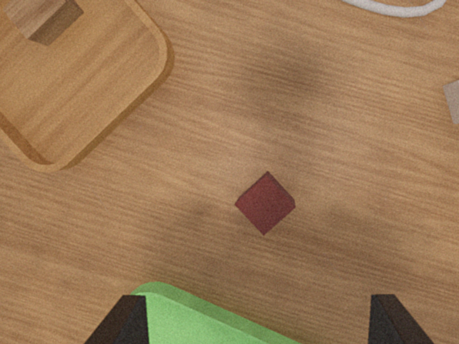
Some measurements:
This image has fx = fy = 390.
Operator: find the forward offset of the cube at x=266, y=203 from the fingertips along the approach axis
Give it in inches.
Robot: 6.5 in
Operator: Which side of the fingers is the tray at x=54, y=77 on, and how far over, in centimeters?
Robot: 16.5 cm left
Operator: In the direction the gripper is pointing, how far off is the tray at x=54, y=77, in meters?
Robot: 0.215 m
